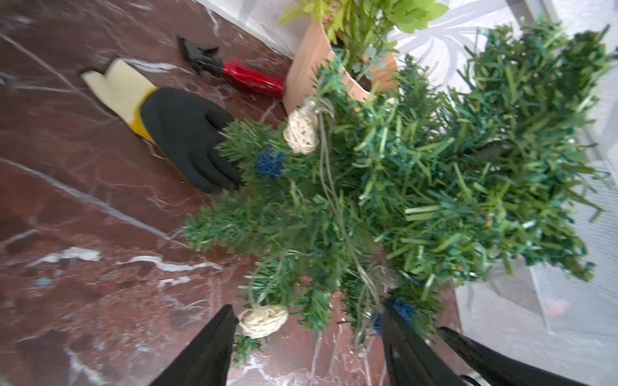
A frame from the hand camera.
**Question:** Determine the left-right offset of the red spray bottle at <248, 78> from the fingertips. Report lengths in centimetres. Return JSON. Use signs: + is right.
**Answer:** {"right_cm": -11.3}

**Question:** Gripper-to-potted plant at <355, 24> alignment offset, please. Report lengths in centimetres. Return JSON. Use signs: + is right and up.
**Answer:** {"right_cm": 7.6, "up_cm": 15.5}

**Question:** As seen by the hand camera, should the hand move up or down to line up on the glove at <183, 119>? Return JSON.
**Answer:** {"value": "up"}

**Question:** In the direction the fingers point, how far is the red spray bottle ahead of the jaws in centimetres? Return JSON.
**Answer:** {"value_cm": 39.8}

